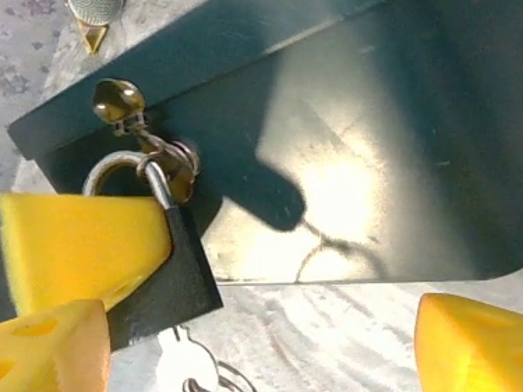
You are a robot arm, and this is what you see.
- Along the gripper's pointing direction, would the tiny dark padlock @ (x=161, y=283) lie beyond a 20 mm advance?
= Yes.
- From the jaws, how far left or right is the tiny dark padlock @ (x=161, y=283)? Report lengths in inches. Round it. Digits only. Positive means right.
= -1
